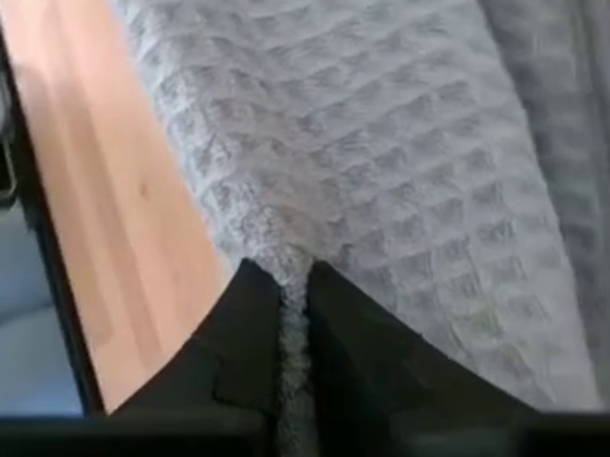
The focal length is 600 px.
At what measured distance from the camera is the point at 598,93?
0.12 metres

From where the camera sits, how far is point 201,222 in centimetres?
23.1

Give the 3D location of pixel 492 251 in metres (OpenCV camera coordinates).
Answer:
(0.033, 0.004, 0.109)

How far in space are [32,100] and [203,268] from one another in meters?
0.20

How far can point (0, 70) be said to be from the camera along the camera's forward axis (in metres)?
0.39

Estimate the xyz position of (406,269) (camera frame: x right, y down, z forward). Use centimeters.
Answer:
(1.7, 0.7, 10.8)

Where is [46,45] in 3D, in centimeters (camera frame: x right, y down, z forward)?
(-14.7, -10.4, 32.1)

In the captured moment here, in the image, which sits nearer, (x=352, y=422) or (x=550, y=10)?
(x=352, y=422)

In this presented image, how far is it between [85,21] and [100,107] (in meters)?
0.04

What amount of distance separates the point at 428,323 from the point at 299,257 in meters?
0.03

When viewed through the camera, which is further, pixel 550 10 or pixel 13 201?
pixel 13 201

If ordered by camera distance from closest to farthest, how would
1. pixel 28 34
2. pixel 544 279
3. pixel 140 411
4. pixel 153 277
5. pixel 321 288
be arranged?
pixel 140 411, pixel 321 288, pixel 544 279, pixel 153 277, pixel 28 34

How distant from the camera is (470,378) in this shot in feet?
0.22

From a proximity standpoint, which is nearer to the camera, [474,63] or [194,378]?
[194,378]

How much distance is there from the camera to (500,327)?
0.359 ft

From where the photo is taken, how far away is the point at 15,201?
36.2cm

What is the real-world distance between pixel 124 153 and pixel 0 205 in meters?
0.14

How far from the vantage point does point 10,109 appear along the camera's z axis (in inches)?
14.77

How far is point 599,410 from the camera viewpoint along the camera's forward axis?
4.71 inches

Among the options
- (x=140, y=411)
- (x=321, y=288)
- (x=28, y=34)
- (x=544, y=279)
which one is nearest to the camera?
(x=140, y=411)

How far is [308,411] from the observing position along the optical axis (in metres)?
0.09
